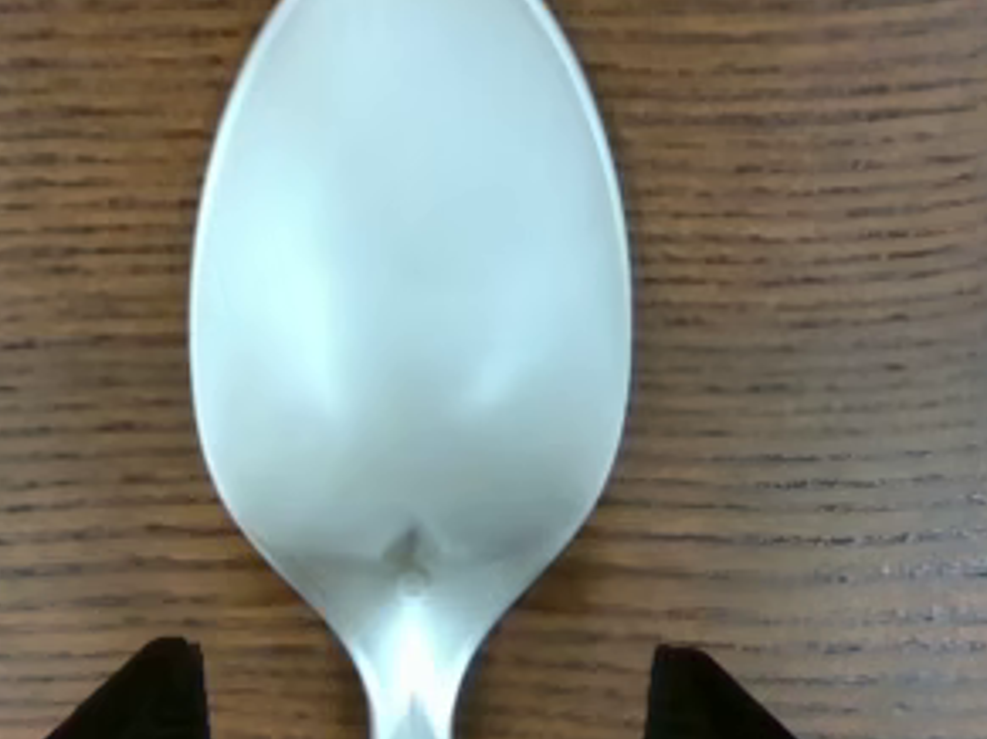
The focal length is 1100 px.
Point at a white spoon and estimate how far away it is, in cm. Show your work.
Location: (408, 242)
Endpoints: (198, 406), (625, 406)
Apparent span = 625 − 198 = 427 px
Actual span ≈ 3.7 cm
Distance from the camera = focal length × actual span ÷ apparent span = 1100 × 3.7 ÷ 427 = 9.5 cm
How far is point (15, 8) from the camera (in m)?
0.086
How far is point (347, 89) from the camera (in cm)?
8.7
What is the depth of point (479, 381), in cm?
9.2
